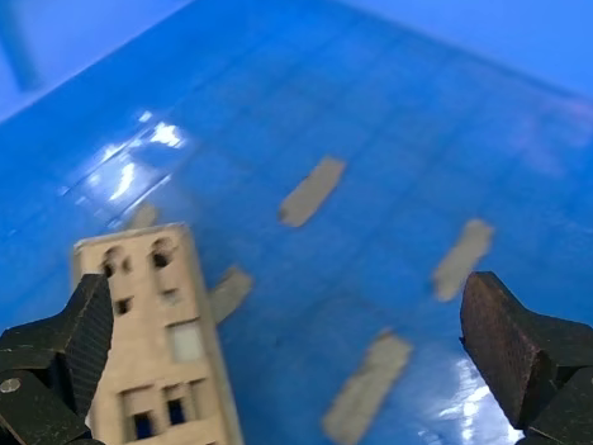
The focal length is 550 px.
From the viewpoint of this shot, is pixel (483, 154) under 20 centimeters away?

no

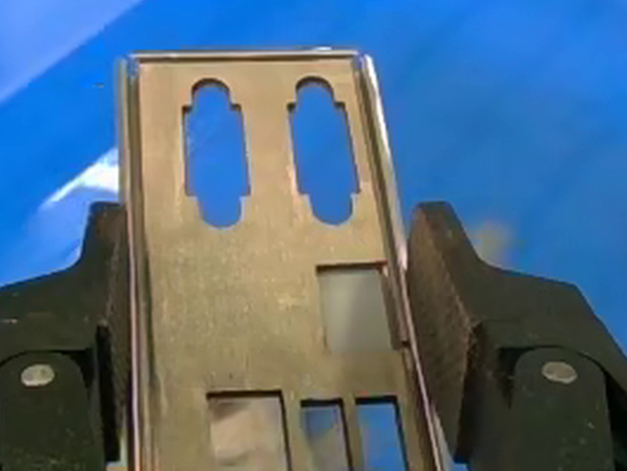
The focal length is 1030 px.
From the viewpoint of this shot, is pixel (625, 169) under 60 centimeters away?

yes

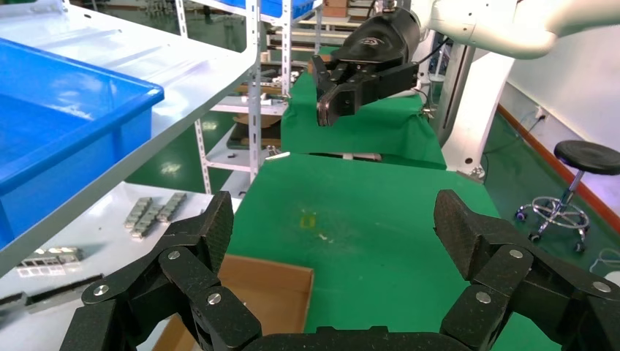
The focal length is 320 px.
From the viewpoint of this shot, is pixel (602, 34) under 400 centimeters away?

yes

